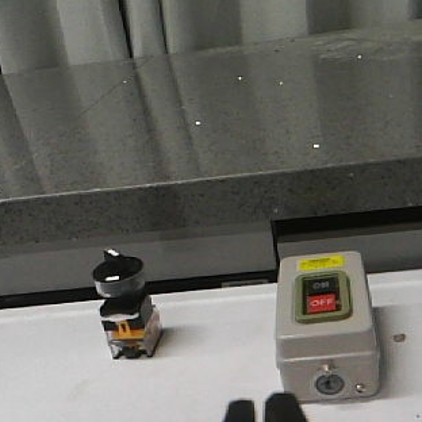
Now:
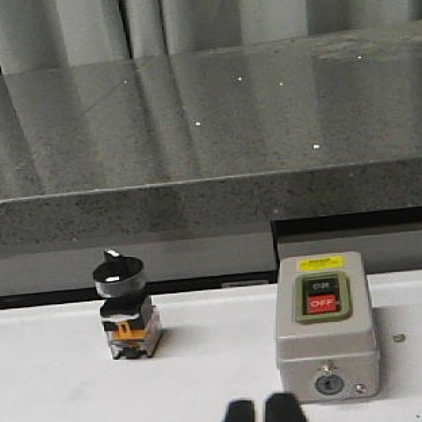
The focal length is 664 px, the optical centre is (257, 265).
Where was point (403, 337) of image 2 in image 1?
[403, 337]
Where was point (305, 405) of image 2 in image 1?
[305, 404]
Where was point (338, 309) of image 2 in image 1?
[338, 308]
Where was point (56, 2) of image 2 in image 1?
[55, 1]
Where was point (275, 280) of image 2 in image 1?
[274, 280]
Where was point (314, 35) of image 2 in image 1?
[314, 35]
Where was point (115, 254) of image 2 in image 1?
[115, 254]
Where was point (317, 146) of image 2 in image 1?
[317, 146]
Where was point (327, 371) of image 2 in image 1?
[327, 370]
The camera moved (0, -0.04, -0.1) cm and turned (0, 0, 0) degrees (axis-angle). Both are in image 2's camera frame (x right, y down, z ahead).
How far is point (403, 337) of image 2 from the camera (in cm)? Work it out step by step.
Same point in image 1: (403, 337)
Lens distortion: small
Without the rotation = (403, 337) rotated by (0, 0, 0) degrees = (403, 337)
Parallax in x = 403 - 403 = 0 px, too small to triangulate
Depth by eye ~ 44.0 cm
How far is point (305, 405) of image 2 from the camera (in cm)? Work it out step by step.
Same point in image 1: (305, 404)
Lens distortion: small
Without the rotation = (305, 404) rotated by (0, 0, 0) degrees = (305, 404)
Parallax in y = 404 - 405 = -1 px, too small to triangulate
Depth by eye ~ 39.3 cm
